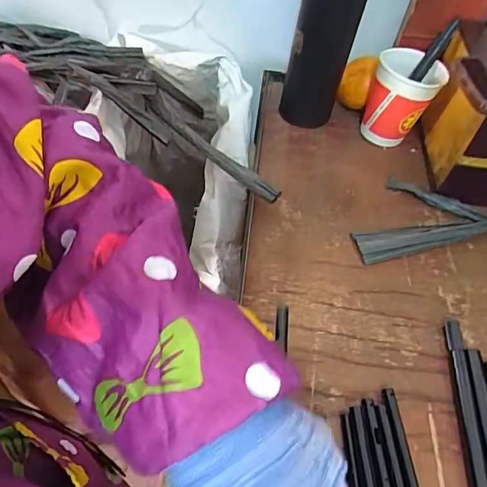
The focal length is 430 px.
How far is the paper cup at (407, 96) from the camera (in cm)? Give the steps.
Edge pixels: (422, 52), (375, 145)
Physical size ≈ 12.3 cm
Size in pixels = sqrt((422 - 375)^2 + (145 - 52)^2) = 104 px
Distance = focal length * physical size / size in pixels = 430 * 12.3 / 104 = 50.9 cm
